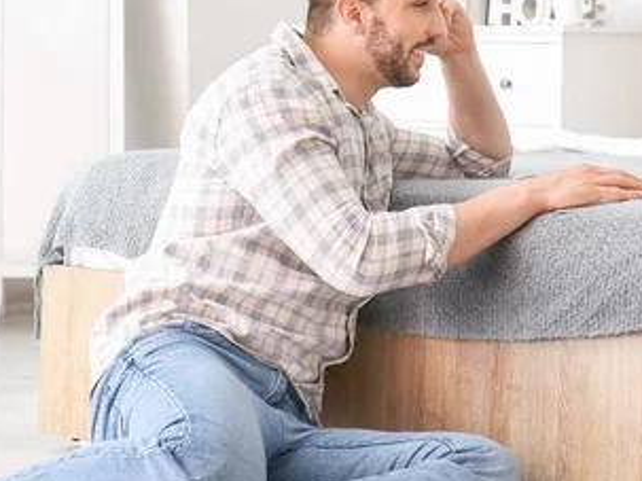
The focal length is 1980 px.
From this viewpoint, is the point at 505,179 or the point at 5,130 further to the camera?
the point at 5,130

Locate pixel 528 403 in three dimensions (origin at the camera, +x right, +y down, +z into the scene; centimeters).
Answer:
(29, 23, 276)

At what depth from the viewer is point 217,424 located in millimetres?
2455

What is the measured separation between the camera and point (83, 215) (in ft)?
11.4

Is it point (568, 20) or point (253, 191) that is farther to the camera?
point (568, 20)

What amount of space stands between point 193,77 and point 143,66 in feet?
0.73

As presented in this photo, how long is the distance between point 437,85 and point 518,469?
2571 mm

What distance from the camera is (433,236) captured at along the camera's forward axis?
2.59 m

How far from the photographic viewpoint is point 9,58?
18.2 feet

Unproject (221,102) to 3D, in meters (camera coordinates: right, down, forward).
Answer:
(-0.13, -0.19, 2.69)

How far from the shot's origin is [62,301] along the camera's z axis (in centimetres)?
353

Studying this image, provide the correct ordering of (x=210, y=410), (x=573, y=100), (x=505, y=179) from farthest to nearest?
(x=573, y=100) > (x=505, y=179) > (x=210, y=410)

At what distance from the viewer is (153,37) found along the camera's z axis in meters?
5.77

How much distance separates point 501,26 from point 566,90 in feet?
1.02

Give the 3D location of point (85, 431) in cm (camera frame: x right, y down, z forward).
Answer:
(-41, 33, 351)

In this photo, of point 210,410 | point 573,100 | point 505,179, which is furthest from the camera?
point 573,100

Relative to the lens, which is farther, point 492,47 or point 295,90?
point 492,47

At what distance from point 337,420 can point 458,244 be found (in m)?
0.53

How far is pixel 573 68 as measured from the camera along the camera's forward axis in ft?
16.1

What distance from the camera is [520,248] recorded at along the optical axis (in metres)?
2.71

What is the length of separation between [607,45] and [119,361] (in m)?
2.58

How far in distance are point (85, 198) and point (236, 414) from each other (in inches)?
41.5

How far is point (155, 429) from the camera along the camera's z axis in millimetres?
2465
